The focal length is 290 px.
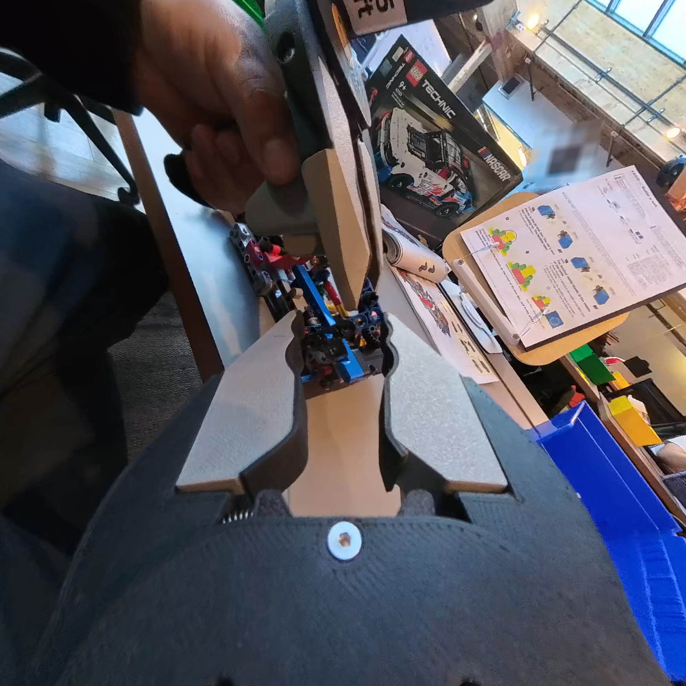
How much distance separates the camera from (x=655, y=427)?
205.4 centimetres

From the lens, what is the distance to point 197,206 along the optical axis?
259 mm

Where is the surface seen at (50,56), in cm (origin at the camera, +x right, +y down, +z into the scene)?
(-15.4, -15.1, 15.1)

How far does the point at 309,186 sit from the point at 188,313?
0.144 meters

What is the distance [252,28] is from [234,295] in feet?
0.496

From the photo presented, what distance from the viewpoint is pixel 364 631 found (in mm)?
40

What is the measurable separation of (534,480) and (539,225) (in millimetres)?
719

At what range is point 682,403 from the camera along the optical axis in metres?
4.568

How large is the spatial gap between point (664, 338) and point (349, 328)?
7.104 metres

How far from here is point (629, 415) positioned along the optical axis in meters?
1.527

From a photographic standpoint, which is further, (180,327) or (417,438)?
(180,327)

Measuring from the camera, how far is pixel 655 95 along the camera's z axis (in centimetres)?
465.1

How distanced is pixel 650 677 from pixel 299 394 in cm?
7.8

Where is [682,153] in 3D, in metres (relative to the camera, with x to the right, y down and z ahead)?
(5.296, -2.958, 4.484)

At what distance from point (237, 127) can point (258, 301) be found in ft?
0.400

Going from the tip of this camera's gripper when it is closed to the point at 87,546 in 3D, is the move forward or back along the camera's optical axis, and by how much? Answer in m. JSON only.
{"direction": "back", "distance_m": 0.101}

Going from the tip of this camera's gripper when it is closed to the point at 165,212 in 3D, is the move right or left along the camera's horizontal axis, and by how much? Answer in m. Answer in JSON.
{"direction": "left", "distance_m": 0.141}

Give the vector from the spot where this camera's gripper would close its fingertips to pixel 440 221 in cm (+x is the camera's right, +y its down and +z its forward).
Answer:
(24.4, -28.9, 56.5)

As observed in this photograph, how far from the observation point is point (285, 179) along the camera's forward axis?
0.133 metres

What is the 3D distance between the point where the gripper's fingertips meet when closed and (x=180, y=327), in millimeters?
982

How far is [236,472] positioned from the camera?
0.210ft

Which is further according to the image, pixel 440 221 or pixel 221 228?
pixel 440 221

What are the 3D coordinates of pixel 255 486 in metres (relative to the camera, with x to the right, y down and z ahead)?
(-0.019, 0.032, 0.064)

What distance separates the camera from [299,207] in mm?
133

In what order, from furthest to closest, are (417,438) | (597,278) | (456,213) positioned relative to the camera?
(456,213), (597,278), (417,438)

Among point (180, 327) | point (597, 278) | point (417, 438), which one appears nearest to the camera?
point (417, 438)

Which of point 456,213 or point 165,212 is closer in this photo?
point 165,212
